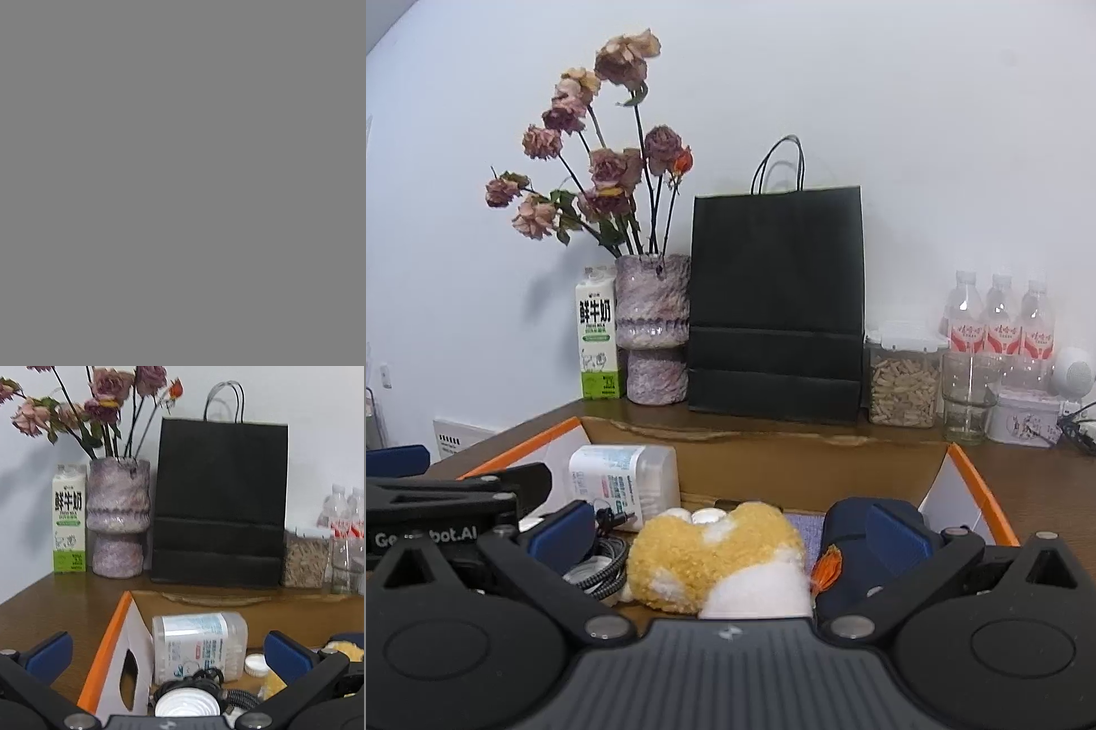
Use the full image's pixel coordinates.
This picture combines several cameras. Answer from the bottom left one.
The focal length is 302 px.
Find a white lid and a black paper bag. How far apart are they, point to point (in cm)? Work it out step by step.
White lid: at (256, 664), depth ≈ 29.0 cm
Black paper bag: at (220, 503), depth ≈ 56.7 cm
Difference in the image plane ≈ 21.7 cm
Depth difference = 56.7 - 29.0 = 27.7 cm
Distance = sqrt(difference in the image plane^2 + depth difference^2) = sqrt(21.7^2 + 27.7^2) = 35.2 cm
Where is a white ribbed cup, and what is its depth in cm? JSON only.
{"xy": [186, 707], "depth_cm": 18.0}
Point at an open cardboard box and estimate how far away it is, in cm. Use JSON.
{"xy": [103, 668], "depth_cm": 18.0}
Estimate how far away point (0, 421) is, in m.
0.677
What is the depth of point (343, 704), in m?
0.059
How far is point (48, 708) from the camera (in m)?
0.063
